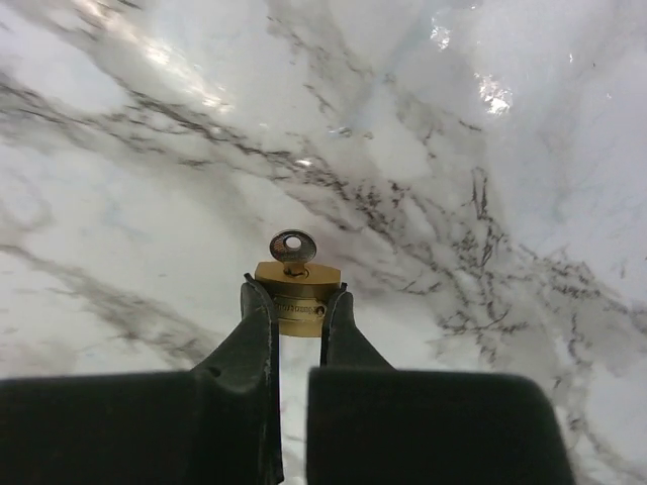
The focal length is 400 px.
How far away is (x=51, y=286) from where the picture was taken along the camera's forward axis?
7.69 inches

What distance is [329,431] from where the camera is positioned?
0.03 m

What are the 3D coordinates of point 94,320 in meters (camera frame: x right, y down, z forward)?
(-0.120, 0.039, 0.204)

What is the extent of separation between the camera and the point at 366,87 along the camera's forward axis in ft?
0.43

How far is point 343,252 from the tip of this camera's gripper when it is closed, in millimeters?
27

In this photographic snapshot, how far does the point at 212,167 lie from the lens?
15.3 centimetres

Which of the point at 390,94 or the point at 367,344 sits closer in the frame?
the point at 367,344

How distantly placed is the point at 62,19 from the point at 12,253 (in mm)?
115

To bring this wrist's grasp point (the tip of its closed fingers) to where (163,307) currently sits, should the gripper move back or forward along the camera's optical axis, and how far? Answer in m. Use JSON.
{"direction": "forward", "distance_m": 0.044}

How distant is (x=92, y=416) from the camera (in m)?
0.03

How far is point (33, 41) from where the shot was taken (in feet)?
0.45

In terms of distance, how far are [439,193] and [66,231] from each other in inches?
6.40

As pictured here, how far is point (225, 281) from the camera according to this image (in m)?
0.18

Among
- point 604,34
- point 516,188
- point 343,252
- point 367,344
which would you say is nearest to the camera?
point 367,344

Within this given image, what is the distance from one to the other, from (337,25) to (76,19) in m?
0.09

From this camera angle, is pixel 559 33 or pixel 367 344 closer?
pixel 367 344

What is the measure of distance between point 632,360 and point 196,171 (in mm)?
205

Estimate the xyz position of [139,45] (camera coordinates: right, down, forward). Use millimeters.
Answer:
(-64, -68, 134)

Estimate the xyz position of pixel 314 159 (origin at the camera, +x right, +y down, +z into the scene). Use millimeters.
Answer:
(-4, -32, 147)

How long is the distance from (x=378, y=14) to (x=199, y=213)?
0.10 m

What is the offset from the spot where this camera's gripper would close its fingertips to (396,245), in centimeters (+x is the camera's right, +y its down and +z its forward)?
(3.5, -1.9, 1.1)

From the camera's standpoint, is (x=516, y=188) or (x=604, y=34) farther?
(x=516, y=188)

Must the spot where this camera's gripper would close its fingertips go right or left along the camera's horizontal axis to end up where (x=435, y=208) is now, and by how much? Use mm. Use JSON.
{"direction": "right", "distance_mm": 47}

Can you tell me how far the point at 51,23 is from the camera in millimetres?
134

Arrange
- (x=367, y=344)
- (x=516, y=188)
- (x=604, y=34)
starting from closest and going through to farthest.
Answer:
(x=367, y=344)
(x=604, y=34)
(x=516, y=188)

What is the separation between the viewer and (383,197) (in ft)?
0.50

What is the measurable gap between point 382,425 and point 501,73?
0.417ft
